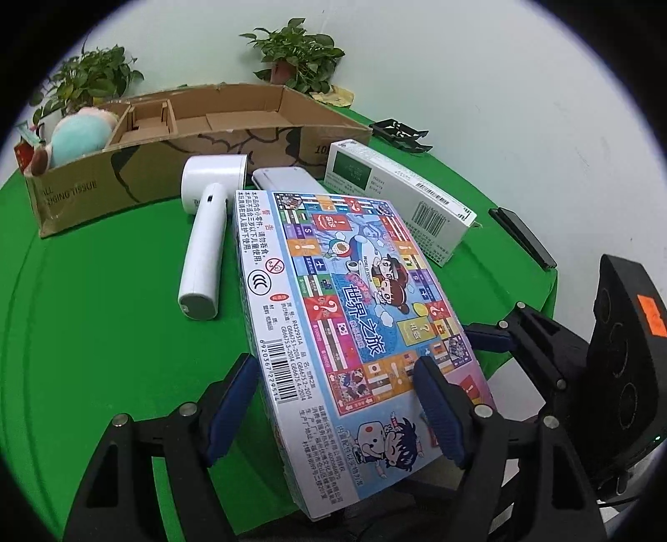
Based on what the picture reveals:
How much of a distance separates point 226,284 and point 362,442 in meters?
0.150

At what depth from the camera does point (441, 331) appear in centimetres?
15.2

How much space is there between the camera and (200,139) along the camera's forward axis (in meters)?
0.202

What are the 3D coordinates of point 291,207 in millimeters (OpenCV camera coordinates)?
(-29, -57, 169)

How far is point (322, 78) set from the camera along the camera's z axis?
909 mm

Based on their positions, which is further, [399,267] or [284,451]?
[399,267]

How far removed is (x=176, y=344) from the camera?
0.151m

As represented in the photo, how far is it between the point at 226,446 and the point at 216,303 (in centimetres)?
10.0

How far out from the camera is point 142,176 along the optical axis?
19.2 centimetres

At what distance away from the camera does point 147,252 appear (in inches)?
7.48

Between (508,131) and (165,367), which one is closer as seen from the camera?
(165,367)

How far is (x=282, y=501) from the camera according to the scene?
0.109 meters

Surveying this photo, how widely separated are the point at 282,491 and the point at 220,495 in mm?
36

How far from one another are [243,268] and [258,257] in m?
0.011

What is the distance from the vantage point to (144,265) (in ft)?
0.595

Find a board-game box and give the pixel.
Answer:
[354,308]

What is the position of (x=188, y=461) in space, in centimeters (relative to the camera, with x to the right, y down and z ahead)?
(-4.0, 4.6, 5.1)

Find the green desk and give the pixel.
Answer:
(104, 312)
